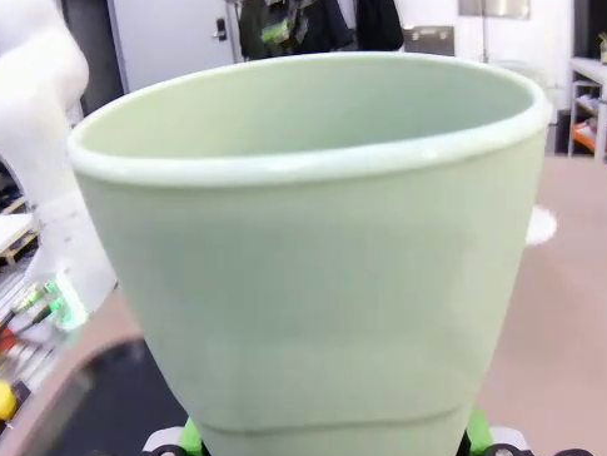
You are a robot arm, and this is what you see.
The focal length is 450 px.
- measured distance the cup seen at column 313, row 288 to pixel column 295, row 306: 4 mm
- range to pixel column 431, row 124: 107 mm
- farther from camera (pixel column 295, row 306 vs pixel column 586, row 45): pixel column 586, row 45
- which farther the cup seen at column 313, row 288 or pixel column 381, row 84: pixel column 381, row 84
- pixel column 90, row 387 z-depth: 306 mm
